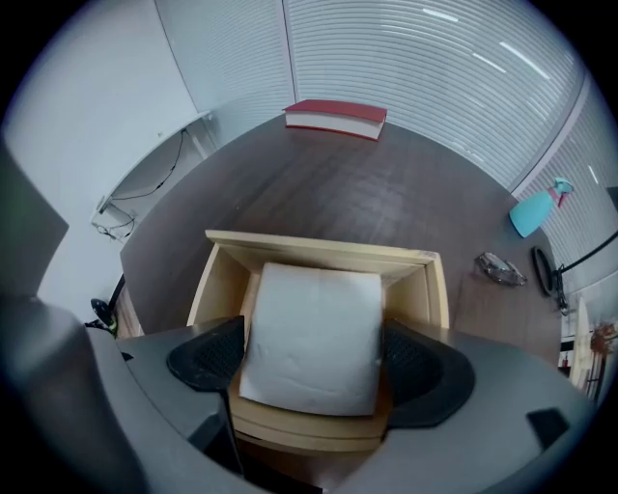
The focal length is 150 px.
The distance between the lens and point [323, 204] is 18.8 centimeters.
In this image, the depth of the red book located at [337, 119] is roughly 29.1 centimeters.
From the camera's viewpoint, the closer of point [348, 170] and point [311, 219] is point [311, 219].
Of point [325, 205] and point [193, 359], the one with the larger depth is point [325, 205].
Looking at point [269, 205] and point [368, 230], what sits nearer the lens is point [368, 230].
